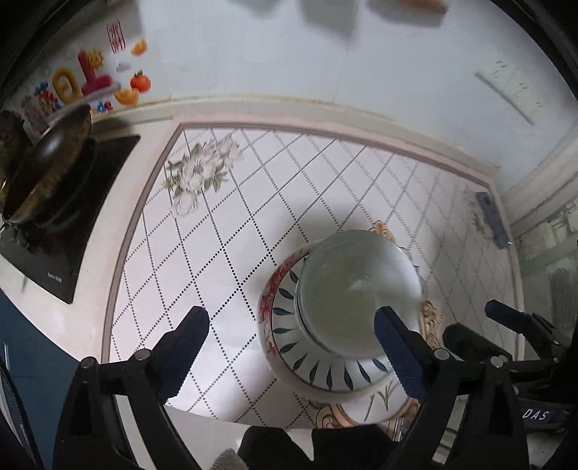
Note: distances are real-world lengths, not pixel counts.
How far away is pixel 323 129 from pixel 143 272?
433 millimetres

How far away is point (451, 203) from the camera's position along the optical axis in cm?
38.1

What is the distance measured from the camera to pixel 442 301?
0.297m

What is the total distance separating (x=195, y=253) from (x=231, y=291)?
0.078 meters

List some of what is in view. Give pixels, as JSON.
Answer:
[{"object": "stove", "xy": [90, 216]}]

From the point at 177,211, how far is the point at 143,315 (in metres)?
0.170

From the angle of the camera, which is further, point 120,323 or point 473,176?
point 473,176

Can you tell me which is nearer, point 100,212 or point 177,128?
point 100,212

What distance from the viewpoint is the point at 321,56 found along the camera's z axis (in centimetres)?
29.2

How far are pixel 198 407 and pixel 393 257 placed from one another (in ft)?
0.969

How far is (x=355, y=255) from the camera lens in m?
0.193

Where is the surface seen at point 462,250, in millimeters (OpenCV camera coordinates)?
(337, 8, 339)

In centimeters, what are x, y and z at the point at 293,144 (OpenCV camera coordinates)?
(0.7, -19.6, 39.7)

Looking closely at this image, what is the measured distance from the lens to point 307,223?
331 millimetres

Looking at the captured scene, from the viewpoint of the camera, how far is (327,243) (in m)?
0.183

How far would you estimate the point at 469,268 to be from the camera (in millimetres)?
326

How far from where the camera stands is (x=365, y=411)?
0.228m
